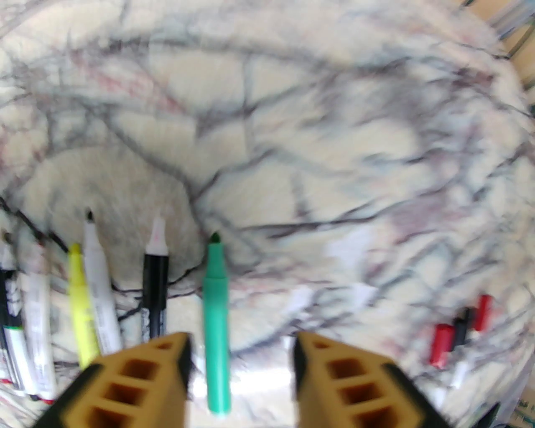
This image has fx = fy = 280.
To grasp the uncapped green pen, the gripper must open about 1.4 centimetres.
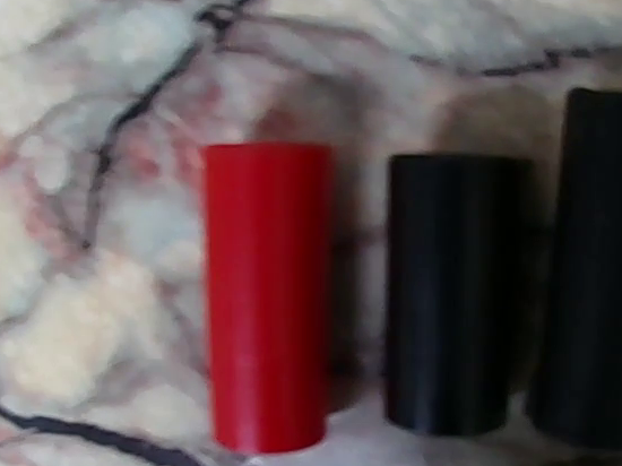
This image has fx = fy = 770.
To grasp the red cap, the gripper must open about 1.6 centimetres.
